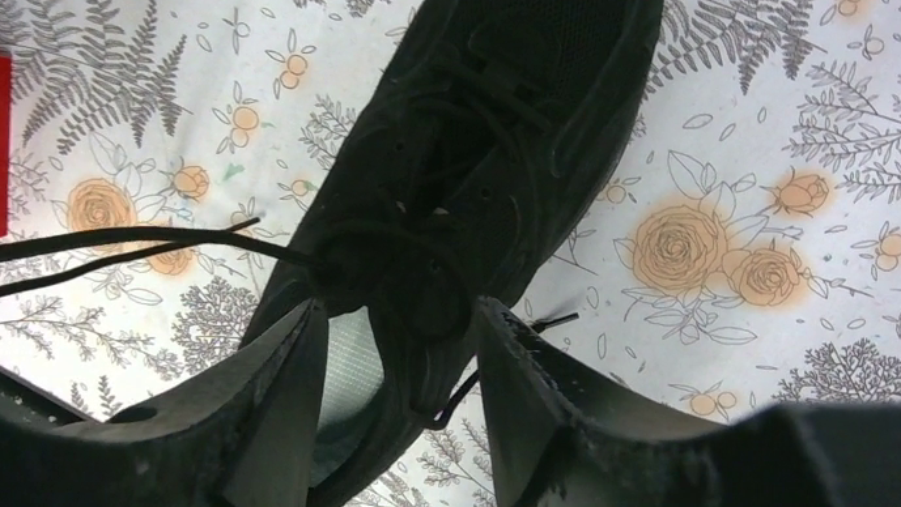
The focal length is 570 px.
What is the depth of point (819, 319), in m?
0.255
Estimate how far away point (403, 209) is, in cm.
18.0
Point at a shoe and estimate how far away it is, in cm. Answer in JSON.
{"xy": [488, 139], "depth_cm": 18.8}
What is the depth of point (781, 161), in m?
0.245
